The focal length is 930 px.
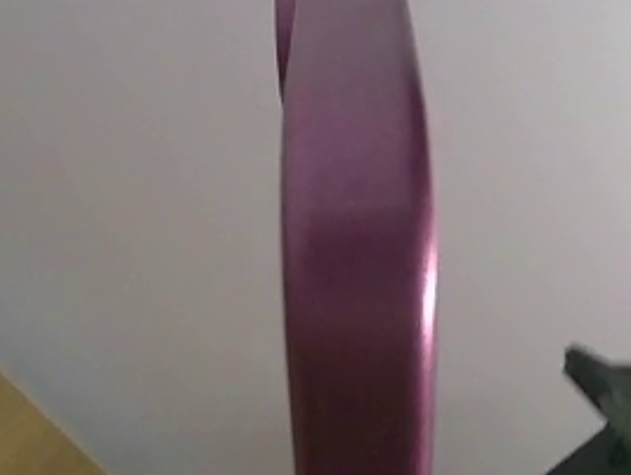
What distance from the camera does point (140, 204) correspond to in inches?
30.80

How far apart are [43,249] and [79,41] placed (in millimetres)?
173

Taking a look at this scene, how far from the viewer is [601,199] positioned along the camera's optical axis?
0.747 metres

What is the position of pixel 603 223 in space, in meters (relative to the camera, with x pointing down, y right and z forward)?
(-0.011, 0.235, 0.751)

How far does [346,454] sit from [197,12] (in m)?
0.718

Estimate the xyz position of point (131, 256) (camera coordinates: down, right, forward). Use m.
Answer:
(0.018, -0.154, 0.794)

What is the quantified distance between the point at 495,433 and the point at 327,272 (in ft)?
2.612

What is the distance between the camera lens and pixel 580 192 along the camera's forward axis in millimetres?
747

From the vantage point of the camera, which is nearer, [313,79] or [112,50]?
[313,79]

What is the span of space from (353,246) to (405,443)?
12 mm

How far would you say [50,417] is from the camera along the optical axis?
0.833 metres

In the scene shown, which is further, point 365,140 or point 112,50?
point 112,50

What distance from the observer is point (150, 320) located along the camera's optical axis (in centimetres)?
80.6

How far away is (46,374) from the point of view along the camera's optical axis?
828 mm

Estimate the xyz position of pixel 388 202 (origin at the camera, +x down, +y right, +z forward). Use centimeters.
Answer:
(-0.2, 0.4, 4.9)

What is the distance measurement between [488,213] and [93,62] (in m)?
0.335

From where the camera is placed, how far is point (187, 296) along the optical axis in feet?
2.618

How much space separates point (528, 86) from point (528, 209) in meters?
0.097

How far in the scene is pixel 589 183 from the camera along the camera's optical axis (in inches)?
29.31

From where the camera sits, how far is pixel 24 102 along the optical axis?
770mm
